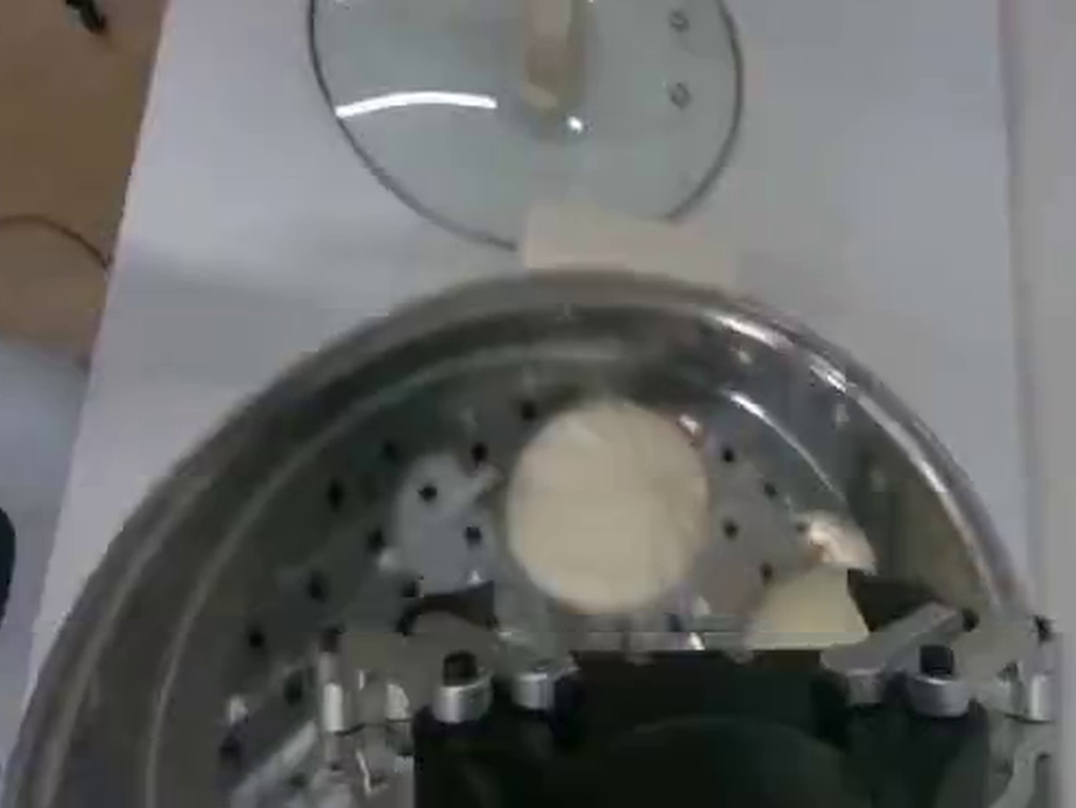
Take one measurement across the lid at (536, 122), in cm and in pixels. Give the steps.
Physical size ≈ 26.0 cm
Edge pixels: (341, 122), (736, 122)
Size in pixels = 736 - 341 = 395 px
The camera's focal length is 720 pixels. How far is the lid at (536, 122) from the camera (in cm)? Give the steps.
Depth = focal length * physical size / size in pixels = 720 * 26.0 / 395 = 47.4 cm
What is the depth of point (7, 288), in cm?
95.5
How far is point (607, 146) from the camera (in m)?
0.474
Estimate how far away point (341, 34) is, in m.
0.447
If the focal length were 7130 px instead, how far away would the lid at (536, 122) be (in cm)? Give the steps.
Depth = focal length * physical size / size in pixels = 7130 * 26.0 / 395 = 469.3 cm
